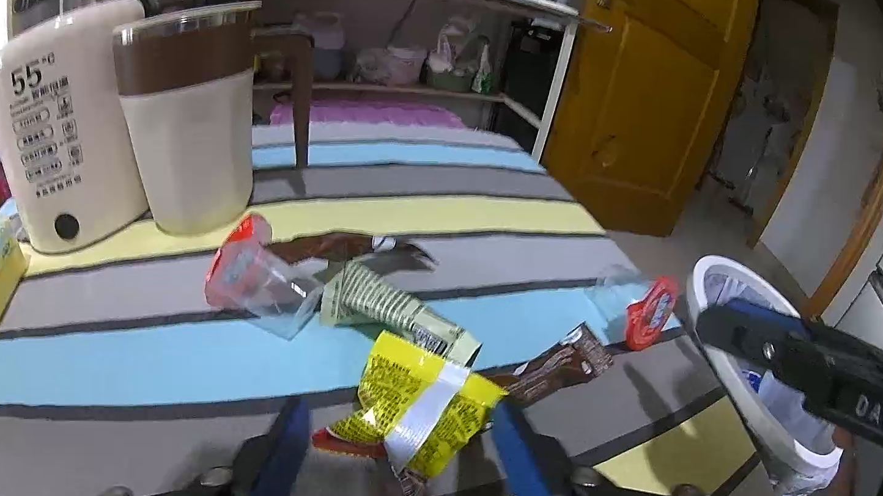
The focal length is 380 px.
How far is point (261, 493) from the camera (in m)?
0.07
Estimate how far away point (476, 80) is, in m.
1.02
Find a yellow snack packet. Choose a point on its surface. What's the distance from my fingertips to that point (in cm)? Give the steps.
Where the fingertips would meet: pixel (401, 400), depth: about 13.1 cm
Yellow snack packet: pixel (422, 404), depth: about 11.5 cm
Ahead = object depth - fingertip depth = 11.5 - 13.1 = -1.6 cm
Right of the fingertips: about 0.7 cm
Down from the fingertips: about -0.3 cm
Straight-line distance = sqrt(ahead^2 + right^2 + down^2) = sqrt((-1.6)^2 + 0.7^2 + (-0.3)^2) = 1.8 cm
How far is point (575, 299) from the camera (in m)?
0.21
